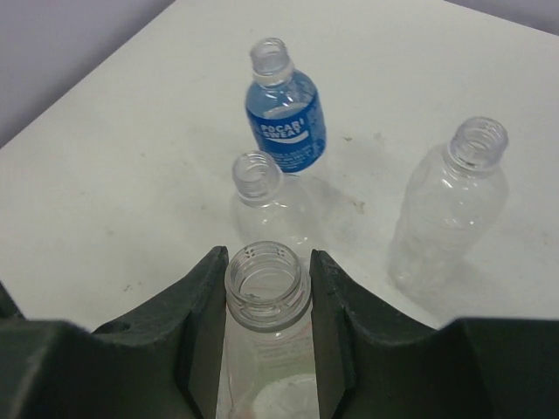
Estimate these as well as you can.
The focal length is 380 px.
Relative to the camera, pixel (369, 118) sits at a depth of 485 millimetres.
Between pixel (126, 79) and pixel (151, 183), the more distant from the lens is pixel (126, 79).
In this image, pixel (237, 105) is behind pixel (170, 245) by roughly 84 millimetres.
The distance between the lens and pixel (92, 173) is 535 millimetres.
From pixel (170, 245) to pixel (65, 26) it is 403 millimetres.
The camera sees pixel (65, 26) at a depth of 579 millimetres.
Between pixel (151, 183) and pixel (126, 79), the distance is 221 millimetres.
